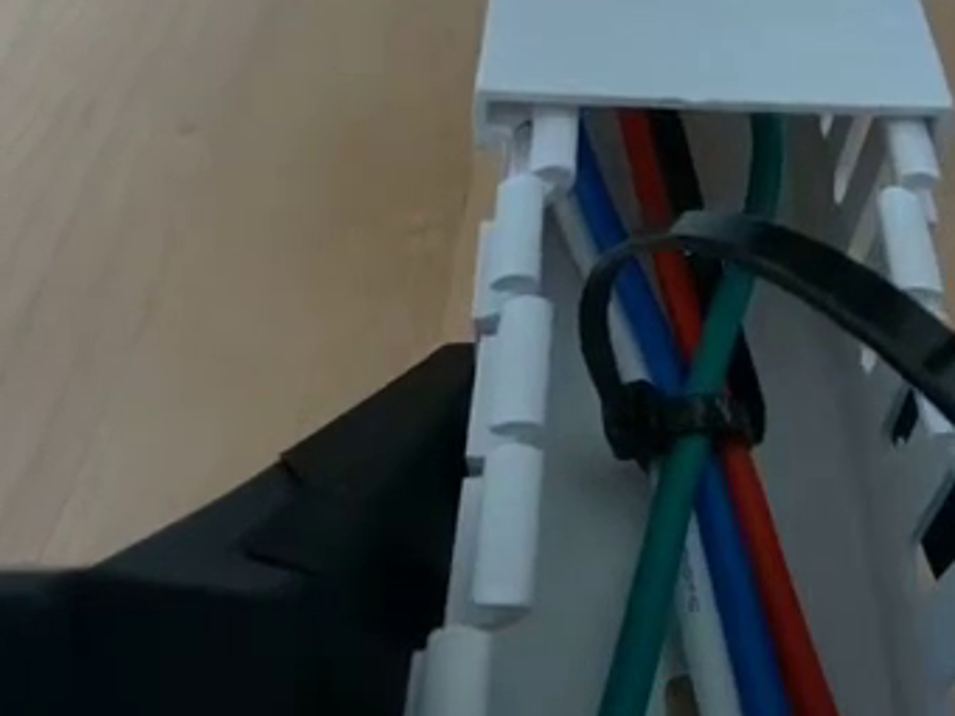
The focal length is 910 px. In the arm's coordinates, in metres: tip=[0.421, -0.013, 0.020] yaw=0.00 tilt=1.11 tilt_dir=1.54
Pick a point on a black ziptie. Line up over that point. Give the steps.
Black ziptie: at (653, 402)
Spot straight below the gripper: (699, 385)
Gap right in the image ≈ -0.006 m
Gap up in the image ≈ -0.004 m
Image right, in the arm's axes = (cos(yaw), sin(yaw)) = (cos(0.00), sin(0.00)) = (1.000, 0.000)
Image up, in the arm's axes = (-sin(yaw), cos(yaw)) = (0.000, 1.000)
Move = gap right × image right + gap up × image up = -0.006 × (1.000, 0.000) + (-0.004) × (0.000, 1.000) = (-0.006, -0.004) m
New position = tip + move = (0.421, -0.013) + (-0.006, -0.004) = (0.415, -0.017) m
Distance to move = √((-0.006)² + (-0.004)²) = 0.007 m
Lined up before moving (within 0.02 m)? 0.007 < 0.02, so yes
